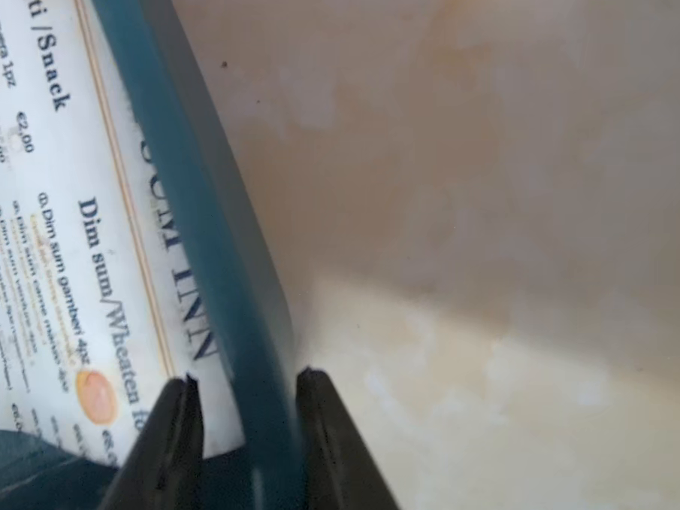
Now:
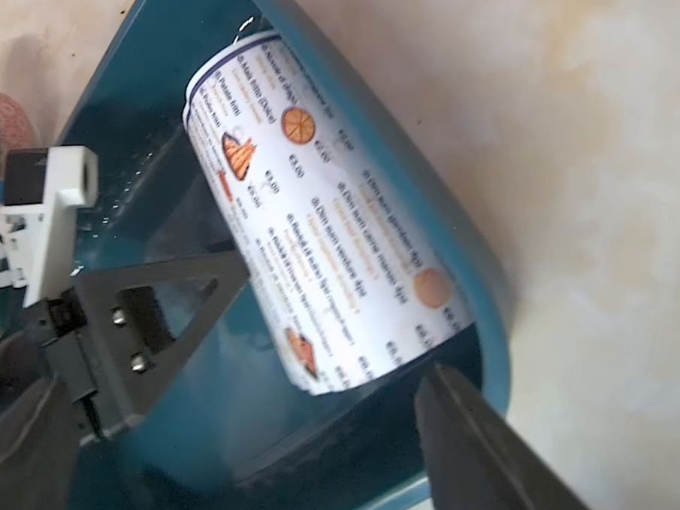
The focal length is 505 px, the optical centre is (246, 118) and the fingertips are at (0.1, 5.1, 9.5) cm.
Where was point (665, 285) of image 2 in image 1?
[498, 392]
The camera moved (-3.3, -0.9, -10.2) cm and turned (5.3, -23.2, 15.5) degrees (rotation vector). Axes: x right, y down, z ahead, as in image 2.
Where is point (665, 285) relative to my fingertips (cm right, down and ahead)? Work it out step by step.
Same point in image 1: (498, 392)
Lens distortion: small
Without the rotation = (498, 392) rotated by (-5.3, 23.2, -15.5) degrees = (1001, 442)
Parallax in x = 1001 - 665 = 336 px
Pixels from centre = 1001 - 246 = 755 px
Depth = (focal length * move right - pixels from centre * move ahead) / parallax = (505 * (-3.3) - 755 * (-10.2)) / 336 = (-1666.5 - (-7701)) / 336 = 6034.5 / 336 = 18.0 cm
Right of the camera: about 15.0 cm
Down from the camera: about 5.6 cm
Offset = (right, down, depth) - fingertips = (15.0, 5.6, 18.0) - (0.1, 5.1, 9.5) = (14.9, 0.5, 8.5) cm
Would closing now pinch that exact spot? no
